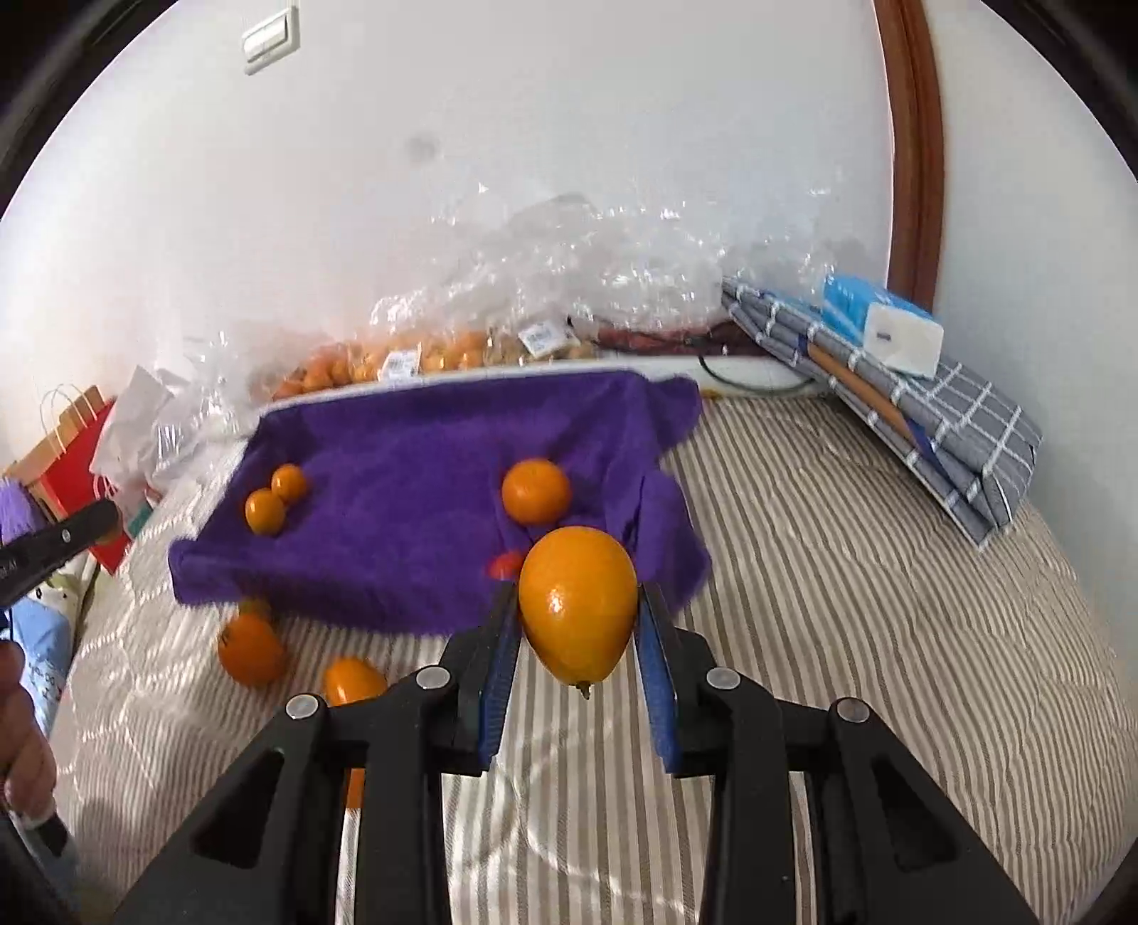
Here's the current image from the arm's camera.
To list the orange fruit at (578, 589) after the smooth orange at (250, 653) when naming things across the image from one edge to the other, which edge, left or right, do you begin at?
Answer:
left
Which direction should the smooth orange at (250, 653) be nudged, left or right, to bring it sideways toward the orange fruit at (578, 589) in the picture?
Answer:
right
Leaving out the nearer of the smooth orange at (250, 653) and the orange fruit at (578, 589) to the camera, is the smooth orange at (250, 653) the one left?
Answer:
yes
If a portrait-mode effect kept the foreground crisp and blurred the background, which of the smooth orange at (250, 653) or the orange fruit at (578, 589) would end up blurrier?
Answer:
the smooth orange
